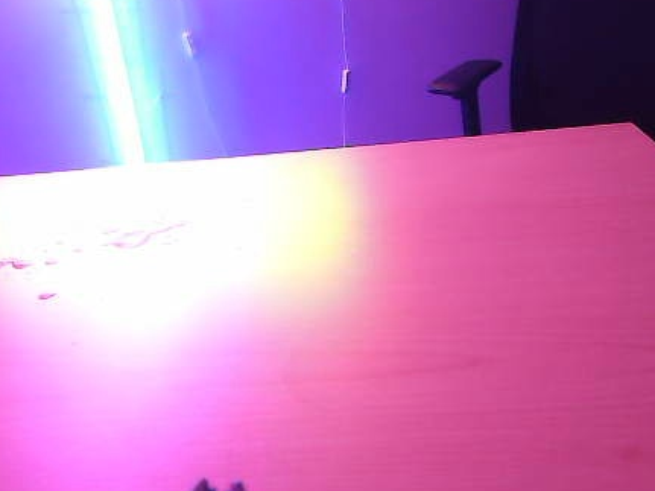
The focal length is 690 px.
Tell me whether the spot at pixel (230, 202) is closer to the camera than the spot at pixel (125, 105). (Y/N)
Y
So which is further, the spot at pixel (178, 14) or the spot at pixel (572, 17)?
spot at pixel (178, 14)
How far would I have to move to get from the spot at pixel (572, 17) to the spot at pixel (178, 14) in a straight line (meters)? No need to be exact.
1.0
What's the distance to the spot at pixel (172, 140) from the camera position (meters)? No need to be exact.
2.0
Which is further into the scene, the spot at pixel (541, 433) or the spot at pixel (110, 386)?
spot at pixel (110, 386)
